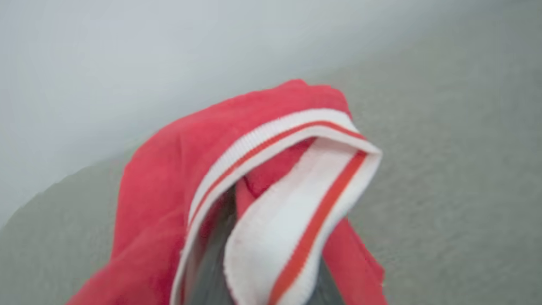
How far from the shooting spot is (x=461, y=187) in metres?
0.206

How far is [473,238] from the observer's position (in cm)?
18.4

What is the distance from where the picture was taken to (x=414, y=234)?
19.5 cm

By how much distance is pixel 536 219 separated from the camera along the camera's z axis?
0.596 feet

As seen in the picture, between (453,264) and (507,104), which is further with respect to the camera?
(507,104)

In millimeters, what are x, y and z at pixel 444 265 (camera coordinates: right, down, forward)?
(114, 74, 179)

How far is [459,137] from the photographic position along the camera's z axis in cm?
23.2

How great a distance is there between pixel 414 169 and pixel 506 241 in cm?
7.4

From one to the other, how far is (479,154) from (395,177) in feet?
0.230

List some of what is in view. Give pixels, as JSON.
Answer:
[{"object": "garment", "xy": [159, 193]}]

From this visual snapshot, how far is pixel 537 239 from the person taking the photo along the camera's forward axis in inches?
6.89

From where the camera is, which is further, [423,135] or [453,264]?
[423,135]

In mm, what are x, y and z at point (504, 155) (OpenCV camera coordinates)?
(187, 3, 213)

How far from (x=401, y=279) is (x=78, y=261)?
0.939 ft

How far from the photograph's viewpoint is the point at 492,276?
170 mm

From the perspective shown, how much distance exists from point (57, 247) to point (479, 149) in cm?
41.5

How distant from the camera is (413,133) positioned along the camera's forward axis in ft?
0.804
